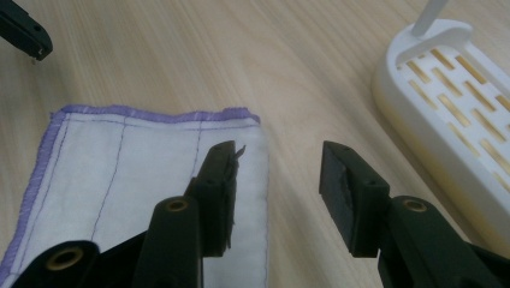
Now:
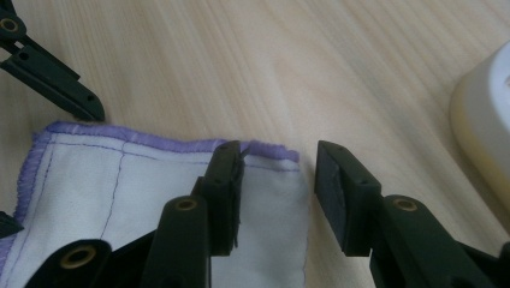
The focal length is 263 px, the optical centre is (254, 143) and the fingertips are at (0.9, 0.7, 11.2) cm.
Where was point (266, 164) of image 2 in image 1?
[234, 124]
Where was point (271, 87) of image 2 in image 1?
[238, 74]
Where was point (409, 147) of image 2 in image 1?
[343, 111]
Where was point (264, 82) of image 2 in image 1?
[233, 70]
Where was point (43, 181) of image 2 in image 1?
[59, 150]
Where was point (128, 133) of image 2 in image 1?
[128, 110]
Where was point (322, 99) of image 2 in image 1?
[278, 81]
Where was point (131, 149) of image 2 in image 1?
[131, 121]
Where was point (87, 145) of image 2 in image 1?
[95, 121]
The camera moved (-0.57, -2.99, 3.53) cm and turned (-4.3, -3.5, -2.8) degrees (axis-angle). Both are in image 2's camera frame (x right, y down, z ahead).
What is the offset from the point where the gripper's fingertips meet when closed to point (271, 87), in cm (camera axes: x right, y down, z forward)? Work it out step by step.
In image 1: (238, 74)
Lens distortion: small
Without the rotation = (238, 74) rotated by (4.3, 3.5, 2.8) degrees = (258, 52)
Disparity in y = 52 - 87 = -35 px
Pixels from centre = 52 - 143 = -91 px
Depth = (focal length × move down - pixels from centre × move ahead) / disparity = (263 × (-2.99) - (-91) × 3.53) / (-35) = (-786.37 - (-321.23)) / (-35) = -465.14 / (-35) = 13.3 cm
Right of the camera = (x - centre x) × depth / focal length = (271 - 254) × 13.3 / 263 = 0.9 cm
Down from the camera = (y - centre y) × depth / focal length = (87 - 143) × 13.3 / 263 = -2.8 cm
Offset = (right, down, depth) - fingertips = (0.9, -2.8, 13.3) - (0.9, 0.7, 11.2) = (0.0, -3.5, 2.1) cm
Between the fingers? no
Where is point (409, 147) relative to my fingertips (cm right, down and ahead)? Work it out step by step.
In image 1: (343, 111)
Lens distortion: small
Without the rotation = (343, 111) rotated by (4.3, 3.5, 2.8) degrees = (364, 95)
Disparity in y = 95 - 147 = -52 px
Pixels from centre = 95 - 143 = -48 px
Depth = (focal length × move down - pixels from centre × move ahead) / disparity = (263 × (-2.99) - (-48) × 3.53) / (-52) = (-786.37 - (-169.44)) / (-52) = -616.93 / (-52) = 11.9 cm
Right of the camera = (x - centre x) × depth / focal length = (409 - 254) × 11.9 / 263 = 7.0 cm
Down from the camera = (y - centre y) × depth / focal length = (147 - 143) × 11.9 / 263 = 0.2 cm
Offset = (right, down, depth) - fingertips = (7.0, 0.2, 11.9) - (0.9, 0.7, 11.2) = (6.1, -0.5, 0.7) cm
Between the fingers? no
